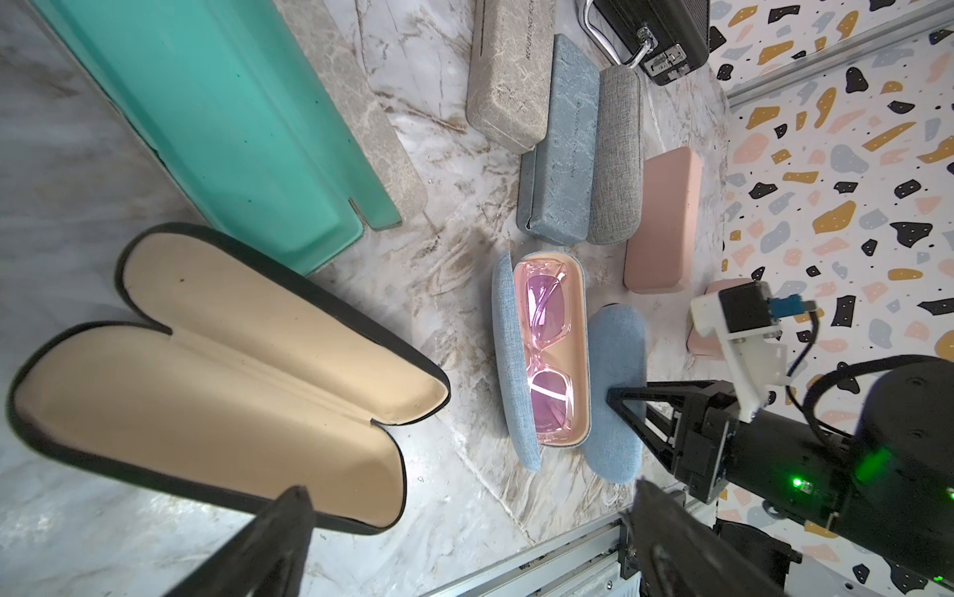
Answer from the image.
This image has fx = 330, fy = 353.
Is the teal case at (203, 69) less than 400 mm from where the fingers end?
Yes.
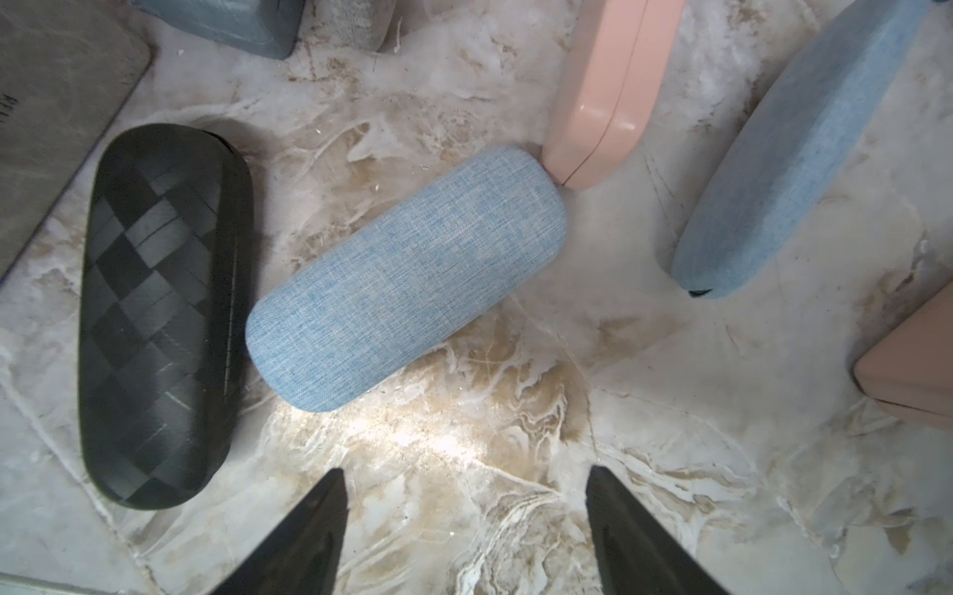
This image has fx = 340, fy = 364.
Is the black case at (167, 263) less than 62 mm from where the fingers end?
No.
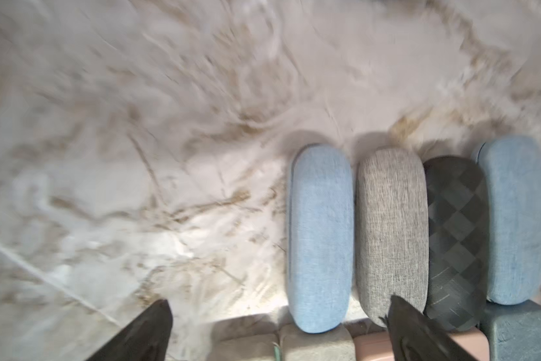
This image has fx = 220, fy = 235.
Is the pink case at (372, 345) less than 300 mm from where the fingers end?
Yes.
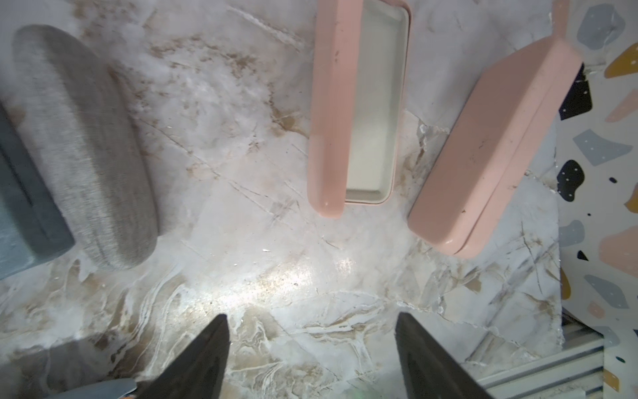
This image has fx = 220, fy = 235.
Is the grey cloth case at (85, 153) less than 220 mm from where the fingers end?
Yes.
